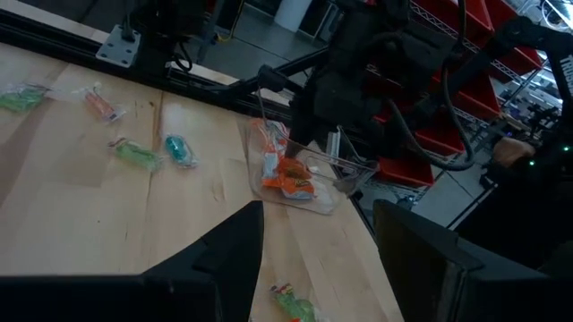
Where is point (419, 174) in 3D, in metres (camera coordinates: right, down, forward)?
(1.004, 0.086, 2.213)

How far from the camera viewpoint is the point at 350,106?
13.15 inches

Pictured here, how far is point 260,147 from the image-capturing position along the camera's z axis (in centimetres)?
49.8

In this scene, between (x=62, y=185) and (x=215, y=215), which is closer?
(x=62, y=185)

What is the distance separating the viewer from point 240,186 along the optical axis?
16.34 inches

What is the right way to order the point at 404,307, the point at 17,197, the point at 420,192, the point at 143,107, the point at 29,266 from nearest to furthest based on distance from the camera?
1. the point at 404,307
2. the point at 29,266
3. the point at 17,197
4. the point at 143,107
5. the point at 420,192

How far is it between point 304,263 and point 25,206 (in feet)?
0.934

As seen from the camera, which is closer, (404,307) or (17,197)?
(404,307)

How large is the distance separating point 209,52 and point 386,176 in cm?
219.6

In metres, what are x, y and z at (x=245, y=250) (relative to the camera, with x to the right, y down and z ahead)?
(-0.012, 0.024, 0.079)

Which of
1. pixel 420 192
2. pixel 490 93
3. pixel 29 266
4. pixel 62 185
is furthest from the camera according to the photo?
pixel 420 192

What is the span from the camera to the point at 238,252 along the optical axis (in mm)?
73

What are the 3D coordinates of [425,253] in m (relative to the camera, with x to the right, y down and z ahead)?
(0.034, 0.022, 0.071)

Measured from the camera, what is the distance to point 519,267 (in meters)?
0.059

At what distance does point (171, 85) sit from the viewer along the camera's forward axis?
20.44 inches

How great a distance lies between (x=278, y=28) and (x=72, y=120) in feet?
15.876

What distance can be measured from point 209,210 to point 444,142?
1.908 metres

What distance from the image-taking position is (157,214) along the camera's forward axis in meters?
0.312

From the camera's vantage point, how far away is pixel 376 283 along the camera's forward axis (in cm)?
38.5

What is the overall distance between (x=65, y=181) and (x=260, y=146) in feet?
0.917

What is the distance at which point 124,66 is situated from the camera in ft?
1.571

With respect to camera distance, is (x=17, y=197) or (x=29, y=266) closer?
(x=29, y=266)

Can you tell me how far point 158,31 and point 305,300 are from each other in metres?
0.452
